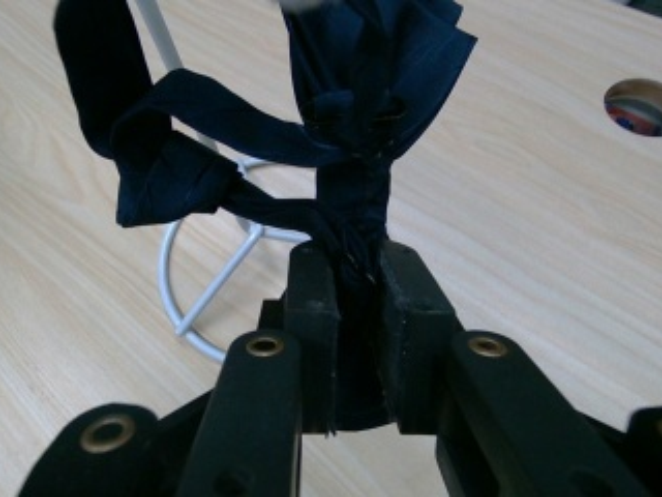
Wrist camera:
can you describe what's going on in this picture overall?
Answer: a black gripper is pinching a bunched-up piece of dark navy fabric over a pale tabletop. behind the fabric there's a white wire stand with a round base, and there's a round hole in the table off to the right.
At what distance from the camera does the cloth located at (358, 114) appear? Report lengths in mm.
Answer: Around 89 mm.
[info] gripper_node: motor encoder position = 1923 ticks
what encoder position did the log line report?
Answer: it reported 1923 ticks.
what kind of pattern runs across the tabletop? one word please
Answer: woodgrain
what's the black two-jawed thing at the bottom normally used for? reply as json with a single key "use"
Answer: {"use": "gripping and holding objects"}
